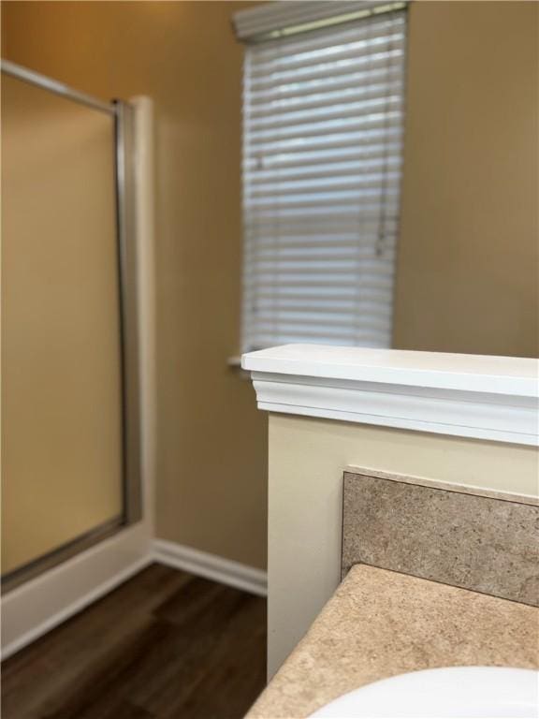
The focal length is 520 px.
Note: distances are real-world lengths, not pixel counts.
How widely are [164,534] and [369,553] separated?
5.50ft

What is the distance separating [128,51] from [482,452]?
203 cm

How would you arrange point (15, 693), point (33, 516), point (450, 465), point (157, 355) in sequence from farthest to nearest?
point (157, 355) > point (33, 516) > point (15, 693) > point (450, 465)

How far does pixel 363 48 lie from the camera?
1.58 meters

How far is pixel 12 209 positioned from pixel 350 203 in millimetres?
1031

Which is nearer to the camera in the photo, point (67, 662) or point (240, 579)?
point (67, 662)

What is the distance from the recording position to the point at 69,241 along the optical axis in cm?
176

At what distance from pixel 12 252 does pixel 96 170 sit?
455 millimetres

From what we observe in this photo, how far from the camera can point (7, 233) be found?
1.56 metres

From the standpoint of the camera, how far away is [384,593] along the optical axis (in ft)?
1.91

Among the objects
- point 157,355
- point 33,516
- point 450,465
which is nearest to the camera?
point 450,465

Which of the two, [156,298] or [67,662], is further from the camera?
[156,298]

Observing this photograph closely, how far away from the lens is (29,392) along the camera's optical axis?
1.68m

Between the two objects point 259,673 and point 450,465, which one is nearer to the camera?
point 450,465

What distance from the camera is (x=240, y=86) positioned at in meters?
1.77

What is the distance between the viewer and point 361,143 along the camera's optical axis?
1.62 metres

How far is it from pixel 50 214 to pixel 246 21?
890 mm

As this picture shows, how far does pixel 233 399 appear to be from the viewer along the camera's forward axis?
1.93 m

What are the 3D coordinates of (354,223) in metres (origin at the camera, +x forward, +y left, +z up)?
(1.67, -0.27, 0.43)

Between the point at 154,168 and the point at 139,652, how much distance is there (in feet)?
5.45

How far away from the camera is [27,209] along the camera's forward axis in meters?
1.61

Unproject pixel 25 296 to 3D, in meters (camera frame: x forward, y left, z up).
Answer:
(1.64, 0.76, 0.20)

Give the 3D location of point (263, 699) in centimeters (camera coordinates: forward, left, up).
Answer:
(43, 1, -28)
